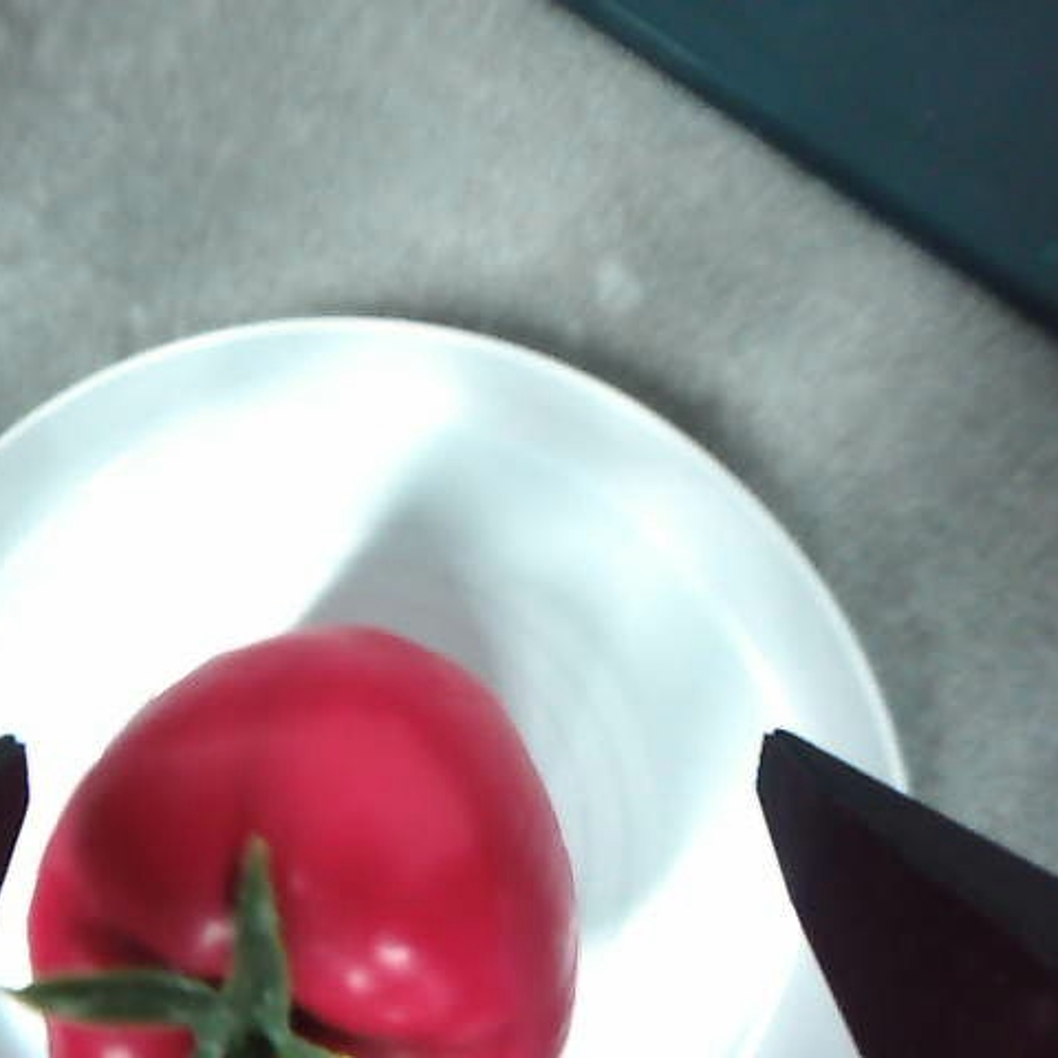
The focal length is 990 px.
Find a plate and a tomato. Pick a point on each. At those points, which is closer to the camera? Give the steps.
Plate: pixel (441, 486), depth ≈ 17.5 cm
Tomato: pixel (342, 748), depth ≈ 11.7 cm
Comparison: 11.7 < 17.5
Closer: tomato
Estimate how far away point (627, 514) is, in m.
0.167
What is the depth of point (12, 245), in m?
0.194
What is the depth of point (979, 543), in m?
0.170
